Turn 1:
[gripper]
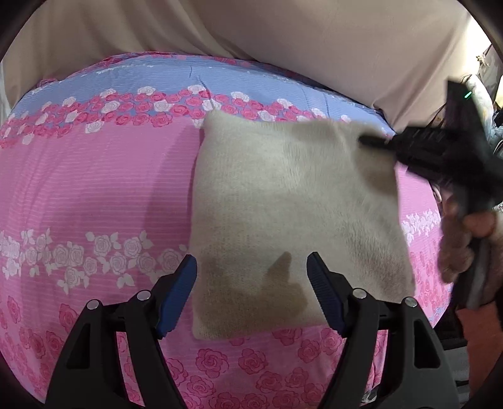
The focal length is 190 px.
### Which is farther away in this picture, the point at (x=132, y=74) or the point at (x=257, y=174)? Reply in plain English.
That's the point at (x=132, y=74).

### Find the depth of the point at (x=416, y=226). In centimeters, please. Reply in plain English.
Roughly 33 cm.

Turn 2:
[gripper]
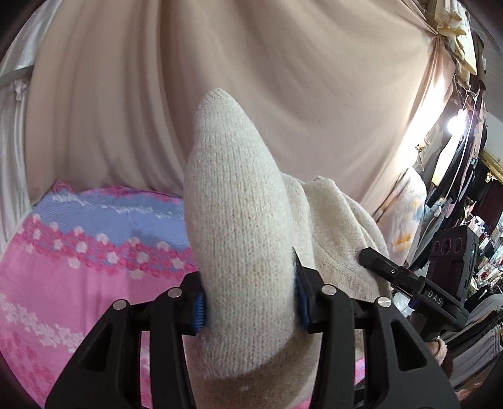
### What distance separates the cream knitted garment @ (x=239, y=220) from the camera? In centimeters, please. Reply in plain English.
9 cm.

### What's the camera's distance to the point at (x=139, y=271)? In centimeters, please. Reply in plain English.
That's 43 cm.

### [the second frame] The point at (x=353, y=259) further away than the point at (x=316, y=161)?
No

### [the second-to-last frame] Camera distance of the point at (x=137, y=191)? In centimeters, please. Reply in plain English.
Depth: 20 cm.

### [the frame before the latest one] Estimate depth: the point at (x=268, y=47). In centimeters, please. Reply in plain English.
Somewhere near 38 cm.

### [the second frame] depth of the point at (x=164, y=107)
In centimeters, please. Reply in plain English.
Depth: 43 cm.

